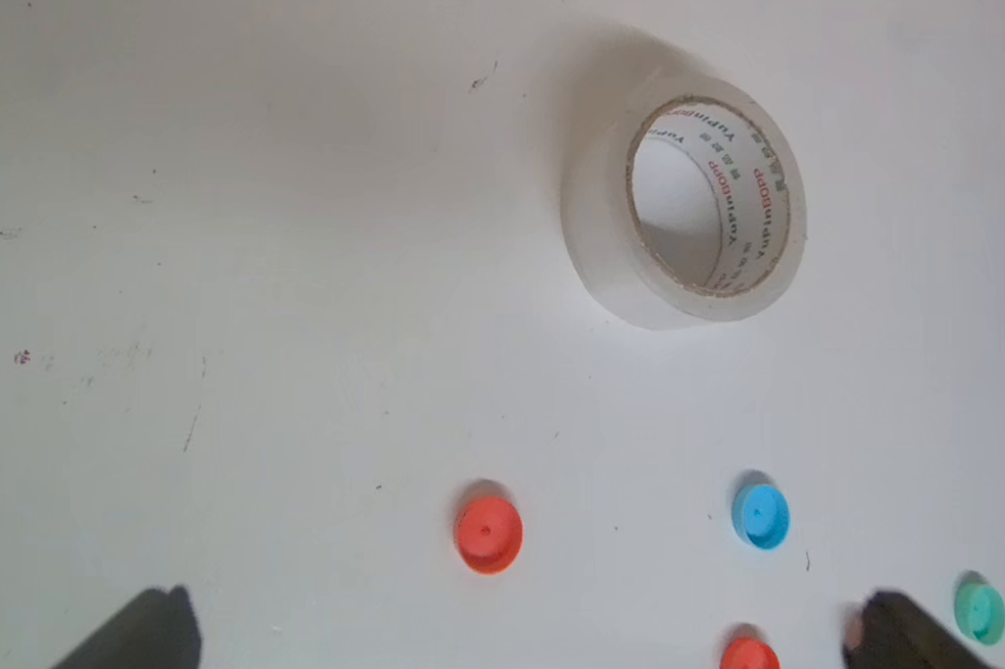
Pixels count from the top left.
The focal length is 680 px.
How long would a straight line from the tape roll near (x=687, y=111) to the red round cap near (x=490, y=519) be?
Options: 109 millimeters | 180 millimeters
180 millimeters
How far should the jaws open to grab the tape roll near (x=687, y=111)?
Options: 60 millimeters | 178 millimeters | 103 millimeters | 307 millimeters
103 millimeters
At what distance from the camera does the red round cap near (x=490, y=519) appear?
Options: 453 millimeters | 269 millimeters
269 millimeters
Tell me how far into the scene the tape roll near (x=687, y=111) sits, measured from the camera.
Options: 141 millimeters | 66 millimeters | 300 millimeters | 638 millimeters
300 millimeters
